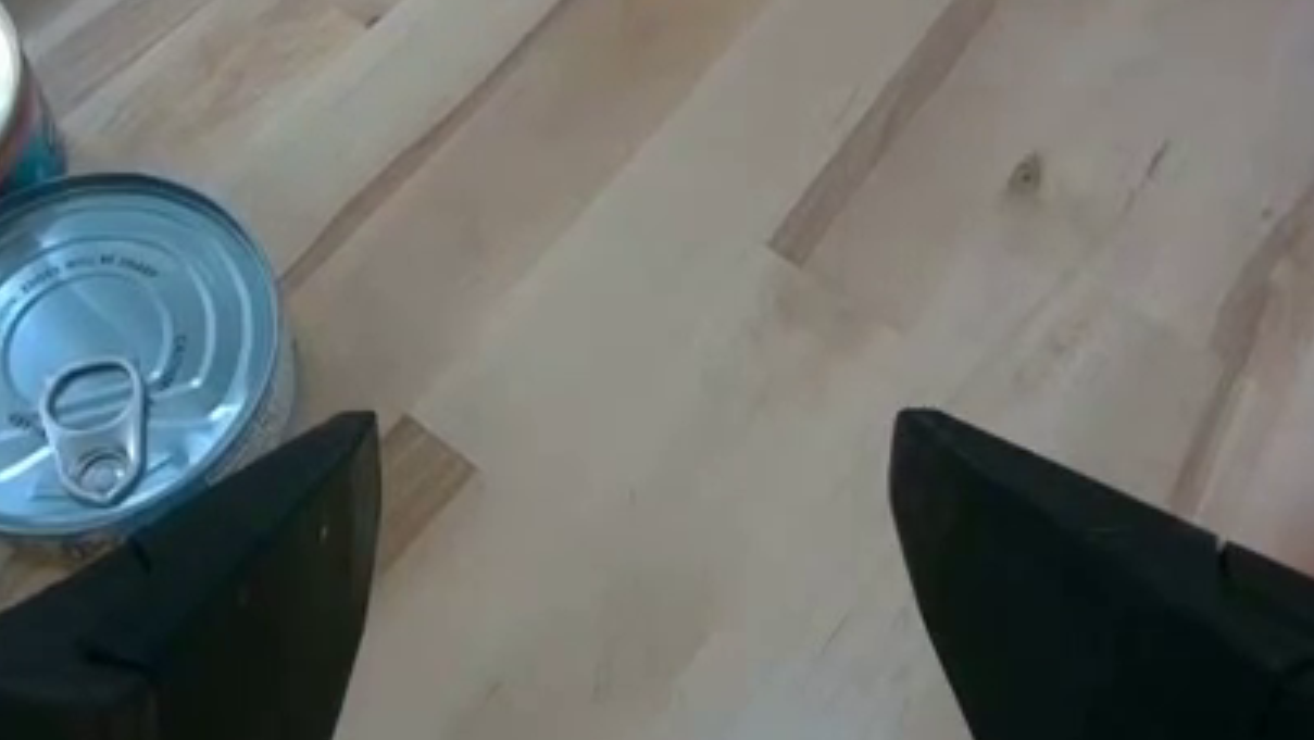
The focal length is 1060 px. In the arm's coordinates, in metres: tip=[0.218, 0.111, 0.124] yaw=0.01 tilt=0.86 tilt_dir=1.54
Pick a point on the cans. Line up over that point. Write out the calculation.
Cans: pixel (83, 350)
Going straight down, the gripper lands at: (571, 661)
Error right in the picture ≈ -0.106 m
Error up in the picture ≈ 0.059 m
Picture right, in the arm's axes = (cos(yaw), sin(yaw)) = (cos(0.01), sin(0.01)) = (1.000, 0.010)
Picture up, in the arm's axes = (-sin(yaw), cos(yaw)) = (-0.010, 1.000)
Move = error right × picture right + error up × picture up = -0.106 × (1.000, 0.010) + 0.059 × (-0.010, 1.000) = (-0.107, 0.058) m
New position = tip + move = (0.218, 0.111) + (-0.107, 0.058) = (0.111, 0.169) m
Distance to move = √((-0.107)² + 0.058²) = 0.122 m
Lined up already (within 0.02 m)? 0.122 ≥ 0.02, so no
